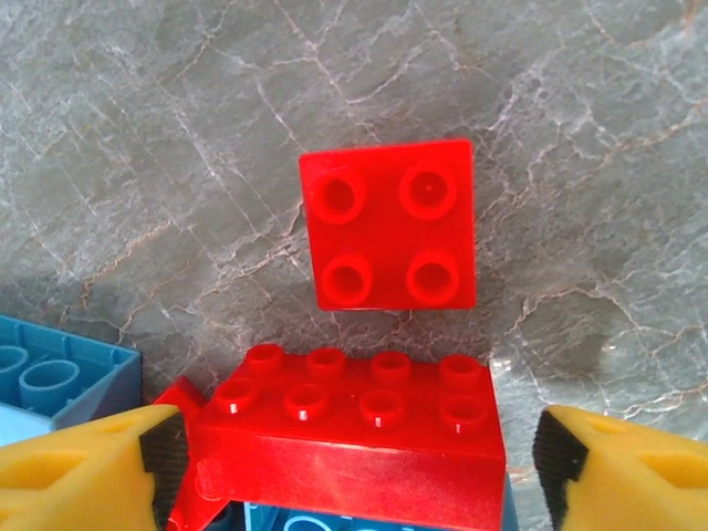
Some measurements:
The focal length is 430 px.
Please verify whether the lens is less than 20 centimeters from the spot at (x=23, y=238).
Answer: Yes
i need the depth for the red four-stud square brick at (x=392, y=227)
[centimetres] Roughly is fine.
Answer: Estimated at 8 centimeters.
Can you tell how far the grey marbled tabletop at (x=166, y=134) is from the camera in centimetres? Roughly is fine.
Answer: Roughly 10 centimeters.
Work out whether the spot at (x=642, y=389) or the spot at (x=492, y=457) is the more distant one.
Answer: The spot at (x=642, y=389) is the more distant one.
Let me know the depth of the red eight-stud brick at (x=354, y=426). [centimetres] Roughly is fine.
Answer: 9 centimeters.
